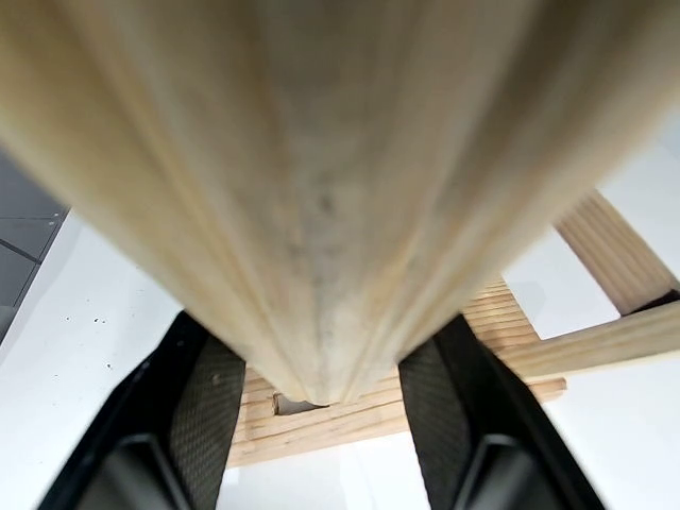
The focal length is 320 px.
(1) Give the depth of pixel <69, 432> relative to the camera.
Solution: 0.199m
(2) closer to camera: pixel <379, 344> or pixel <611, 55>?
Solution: pixel <611, 55>
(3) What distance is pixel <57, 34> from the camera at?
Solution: 0.038m
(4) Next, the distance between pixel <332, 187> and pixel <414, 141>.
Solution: 0.012m
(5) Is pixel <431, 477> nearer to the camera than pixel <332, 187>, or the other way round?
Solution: pixel <332, 187>
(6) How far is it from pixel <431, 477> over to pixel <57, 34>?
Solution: 0.098m
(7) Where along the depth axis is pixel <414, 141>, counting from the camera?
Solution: 0.041m
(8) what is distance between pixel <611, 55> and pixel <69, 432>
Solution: 0.285m
